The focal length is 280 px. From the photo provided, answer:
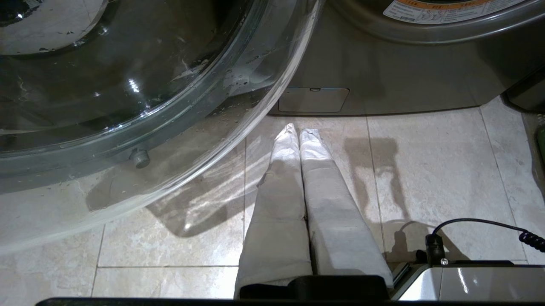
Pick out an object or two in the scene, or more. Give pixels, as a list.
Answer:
- black coiled cable (532, 240)

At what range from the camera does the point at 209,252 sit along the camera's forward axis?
2.117 ft

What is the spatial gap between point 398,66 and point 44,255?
0.899 meters

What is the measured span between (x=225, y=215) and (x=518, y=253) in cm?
70.7

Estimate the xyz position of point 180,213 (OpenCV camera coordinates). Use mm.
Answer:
(-223, 145, 677)

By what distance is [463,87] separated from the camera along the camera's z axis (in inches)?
26.33

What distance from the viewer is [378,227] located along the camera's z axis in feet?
2.194

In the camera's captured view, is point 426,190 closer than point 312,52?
No

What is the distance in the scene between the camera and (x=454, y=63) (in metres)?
0.572

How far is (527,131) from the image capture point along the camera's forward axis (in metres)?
0.762

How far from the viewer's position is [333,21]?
45.6 cm

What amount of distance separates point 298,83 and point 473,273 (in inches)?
18.25

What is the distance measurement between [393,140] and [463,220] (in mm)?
254

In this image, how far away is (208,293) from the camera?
620 millimetres

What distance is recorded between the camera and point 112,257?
25.17 inches

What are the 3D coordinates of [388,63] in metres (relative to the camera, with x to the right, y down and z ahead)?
(0.239, -0.185, 0.557)

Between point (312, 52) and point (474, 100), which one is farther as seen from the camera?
point (474, 100)
